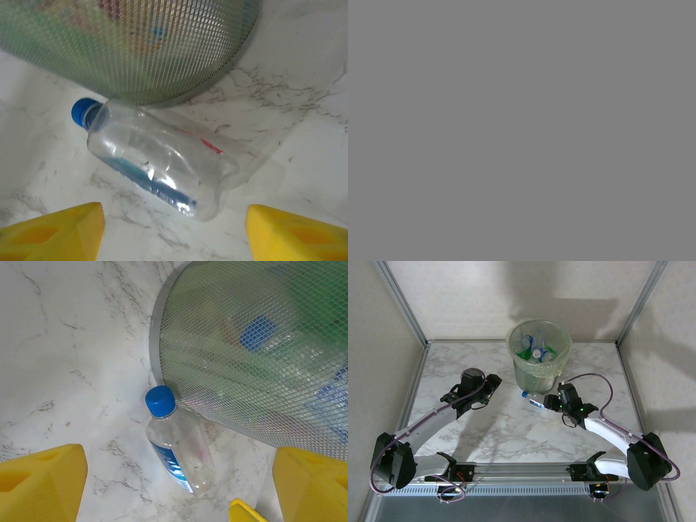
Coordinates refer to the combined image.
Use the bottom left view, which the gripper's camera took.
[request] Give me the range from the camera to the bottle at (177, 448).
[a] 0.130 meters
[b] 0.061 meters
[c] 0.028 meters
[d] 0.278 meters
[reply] d
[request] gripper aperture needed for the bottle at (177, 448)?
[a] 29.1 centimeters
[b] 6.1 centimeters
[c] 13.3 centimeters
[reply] b
